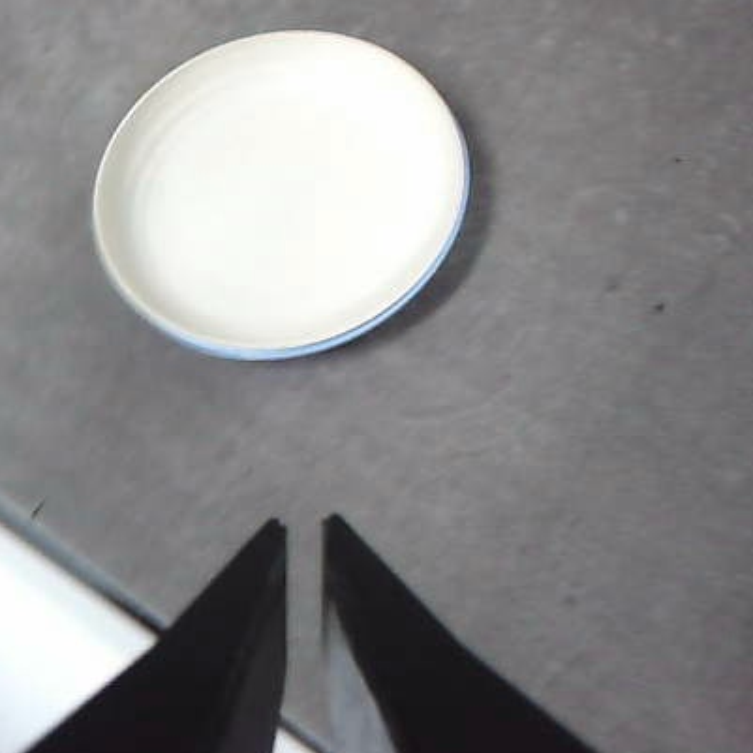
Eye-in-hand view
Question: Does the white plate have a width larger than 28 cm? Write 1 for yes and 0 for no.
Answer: 0

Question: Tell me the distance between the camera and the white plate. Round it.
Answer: 48 cm.

